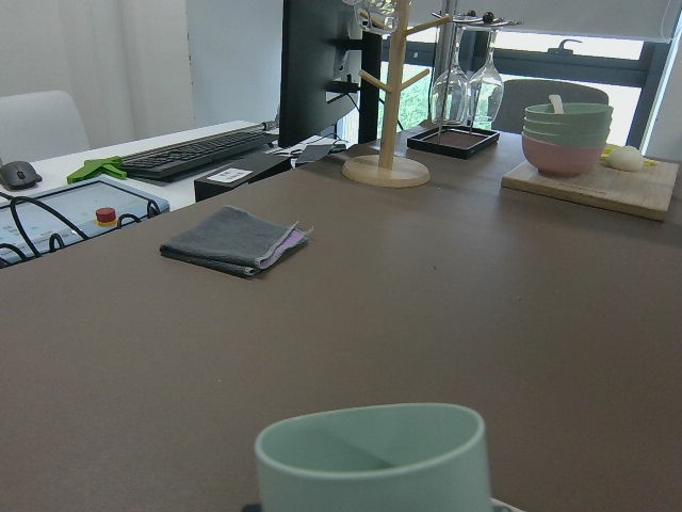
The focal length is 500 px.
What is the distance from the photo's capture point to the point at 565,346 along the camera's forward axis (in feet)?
1.362

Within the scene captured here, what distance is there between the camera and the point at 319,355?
389 millimetres

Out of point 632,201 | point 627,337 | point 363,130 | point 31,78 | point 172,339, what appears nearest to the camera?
point 172,339

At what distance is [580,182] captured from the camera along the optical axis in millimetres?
788

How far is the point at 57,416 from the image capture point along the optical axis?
0.320 m

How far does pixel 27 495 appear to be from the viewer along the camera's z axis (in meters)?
0.268

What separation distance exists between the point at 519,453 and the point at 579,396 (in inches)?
3.24

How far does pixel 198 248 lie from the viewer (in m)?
0.522

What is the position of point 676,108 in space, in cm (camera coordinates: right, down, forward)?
(128.1, -57.7, 188.8)

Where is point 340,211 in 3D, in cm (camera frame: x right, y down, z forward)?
(-0.2, -6.4, 66.9)

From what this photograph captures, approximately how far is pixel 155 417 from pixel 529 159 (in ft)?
2.326

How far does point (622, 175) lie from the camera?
2.765 feet

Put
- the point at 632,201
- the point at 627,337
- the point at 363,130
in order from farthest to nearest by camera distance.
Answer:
the point at 363,130, the point at 632,201, the point at 627,337

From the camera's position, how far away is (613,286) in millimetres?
513

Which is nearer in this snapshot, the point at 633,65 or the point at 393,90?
the point at 393,90

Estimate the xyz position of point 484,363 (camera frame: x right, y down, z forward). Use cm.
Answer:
(11.2, 8.2, 39.0)

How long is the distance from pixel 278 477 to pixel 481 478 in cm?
5.9

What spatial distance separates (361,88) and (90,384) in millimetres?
829

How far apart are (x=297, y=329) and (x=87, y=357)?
0.162 metres

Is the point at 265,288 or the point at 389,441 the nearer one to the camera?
the point at 389,441

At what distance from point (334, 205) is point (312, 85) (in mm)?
309

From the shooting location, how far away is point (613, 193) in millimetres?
748
